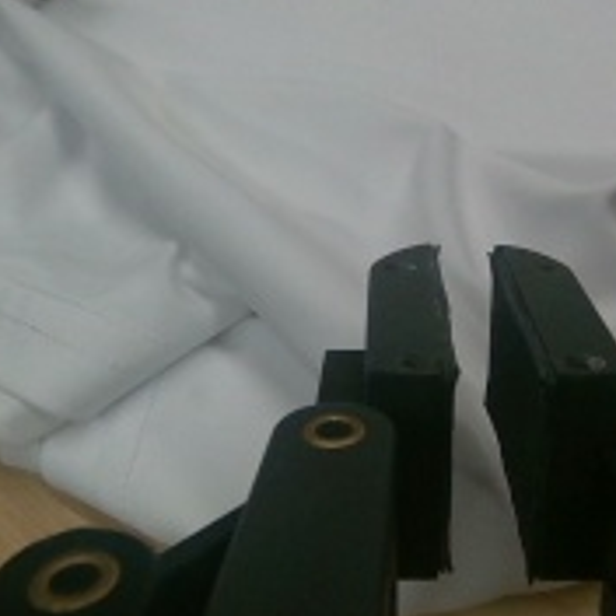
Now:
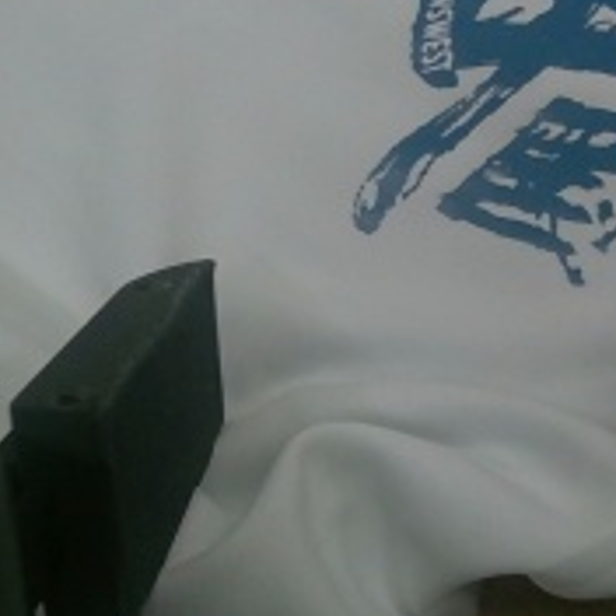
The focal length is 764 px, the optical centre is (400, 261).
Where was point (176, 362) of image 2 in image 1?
on the gripper
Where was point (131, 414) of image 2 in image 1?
on the gripper
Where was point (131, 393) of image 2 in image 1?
on the gripper
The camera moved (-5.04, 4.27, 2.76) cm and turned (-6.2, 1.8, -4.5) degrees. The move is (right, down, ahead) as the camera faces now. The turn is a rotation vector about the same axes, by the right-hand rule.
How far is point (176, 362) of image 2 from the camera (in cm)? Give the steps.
In image 1: it moves with the camera, so can't triangulate
Estimated depth: about 8.0 cm
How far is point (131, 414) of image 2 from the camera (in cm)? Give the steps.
In image 1: it moves with the camera, so can't triangulate
Estimated depth: about 6.9 cm
